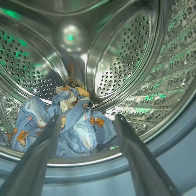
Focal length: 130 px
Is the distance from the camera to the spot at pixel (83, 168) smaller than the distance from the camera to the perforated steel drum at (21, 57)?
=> Yes
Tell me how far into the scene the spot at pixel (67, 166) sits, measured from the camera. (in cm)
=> 19.7 cm
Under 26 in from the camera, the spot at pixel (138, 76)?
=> Yes
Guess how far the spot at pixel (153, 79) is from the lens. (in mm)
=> 390 mm
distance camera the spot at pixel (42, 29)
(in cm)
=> 34.7 cm
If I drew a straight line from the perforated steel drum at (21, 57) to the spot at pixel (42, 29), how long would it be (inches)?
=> 4.2 in
